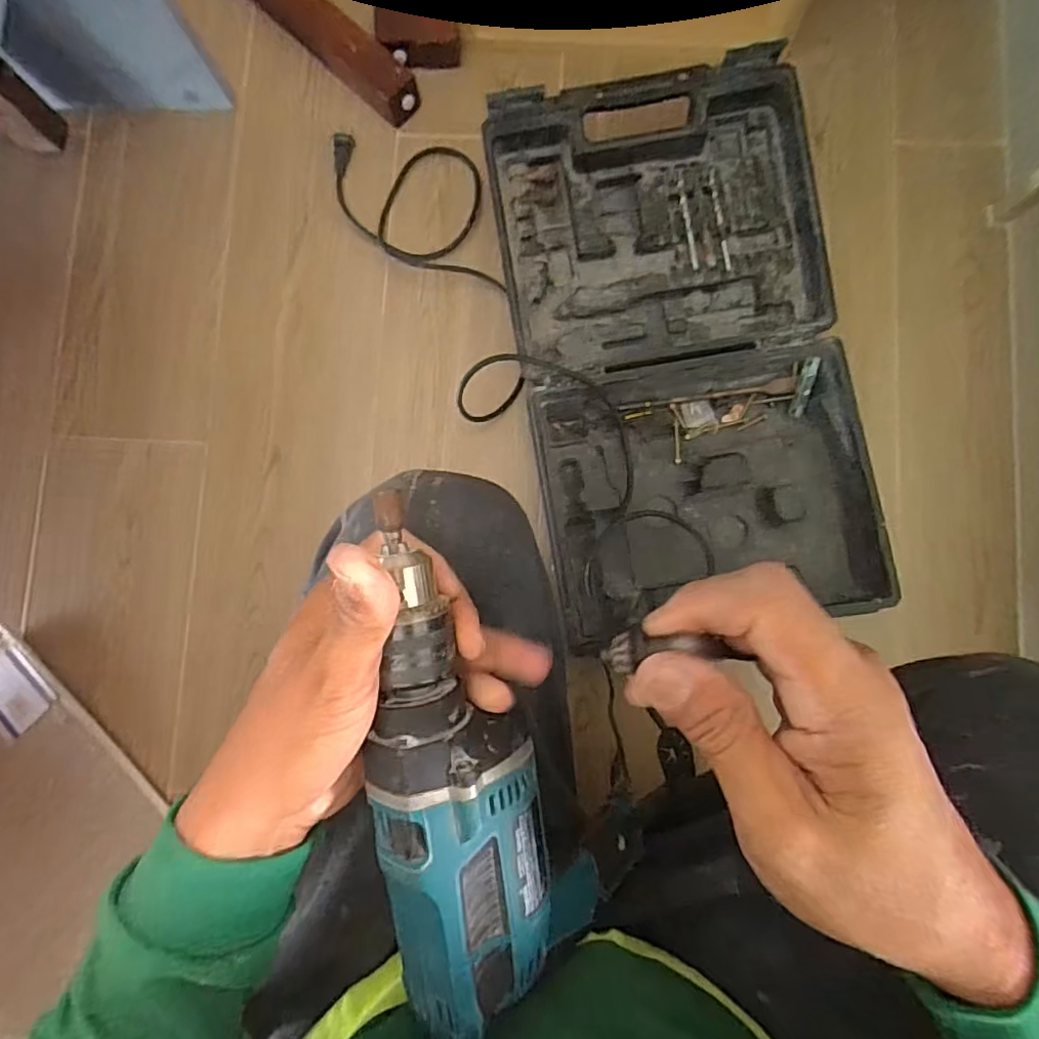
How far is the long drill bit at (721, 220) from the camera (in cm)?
68.3
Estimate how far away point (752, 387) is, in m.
0.663
